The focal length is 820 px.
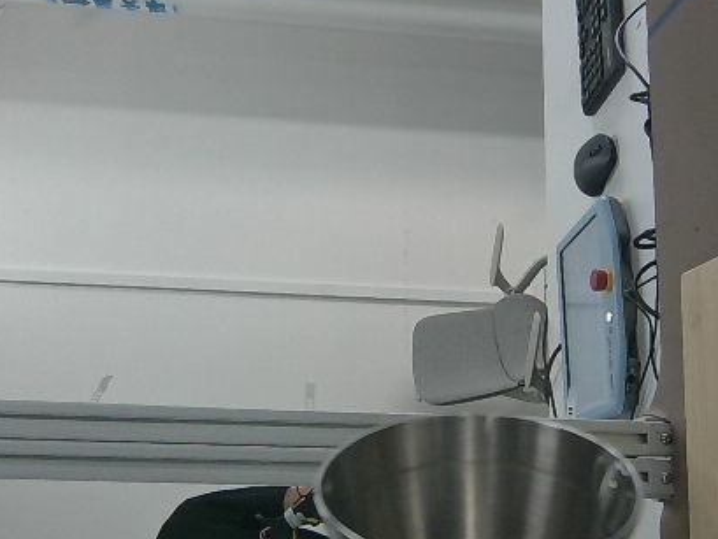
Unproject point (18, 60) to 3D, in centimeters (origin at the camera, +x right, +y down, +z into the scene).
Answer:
(-112.7, -69.0, 284.2)

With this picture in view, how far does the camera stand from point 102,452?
648 mm

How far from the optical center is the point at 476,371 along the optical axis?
220.1 cm

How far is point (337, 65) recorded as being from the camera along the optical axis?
113.81 inches

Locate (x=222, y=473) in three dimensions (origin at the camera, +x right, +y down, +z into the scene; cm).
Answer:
(-10.9, 16.3, 65.1)

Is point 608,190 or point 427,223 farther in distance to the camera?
point 427,223

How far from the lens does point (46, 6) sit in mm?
2883

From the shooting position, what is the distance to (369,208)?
2.78 meters

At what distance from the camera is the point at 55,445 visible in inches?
25.51

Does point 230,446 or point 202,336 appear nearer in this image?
point 230,446

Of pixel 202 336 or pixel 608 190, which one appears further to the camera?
pixel 202 336

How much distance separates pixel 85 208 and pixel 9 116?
1.320ft

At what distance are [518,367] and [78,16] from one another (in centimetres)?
190.9

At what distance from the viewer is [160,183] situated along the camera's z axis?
9.070 ft

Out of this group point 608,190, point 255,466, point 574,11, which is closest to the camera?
point 255,466

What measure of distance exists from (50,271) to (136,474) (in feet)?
7.14

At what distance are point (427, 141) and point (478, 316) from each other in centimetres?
73.4

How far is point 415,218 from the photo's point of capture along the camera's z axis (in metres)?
2.78

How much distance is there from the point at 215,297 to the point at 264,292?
0.16 m

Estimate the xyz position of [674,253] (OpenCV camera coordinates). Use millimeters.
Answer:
(277, -14, 703)

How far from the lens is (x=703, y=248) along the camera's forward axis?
65.1 cm

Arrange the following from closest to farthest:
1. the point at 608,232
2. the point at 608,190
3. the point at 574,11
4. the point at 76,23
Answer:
the point at 608,232 < the point at 608,190 < the point at 574,11 < the point at 76,23

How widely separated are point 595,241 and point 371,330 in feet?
5.25
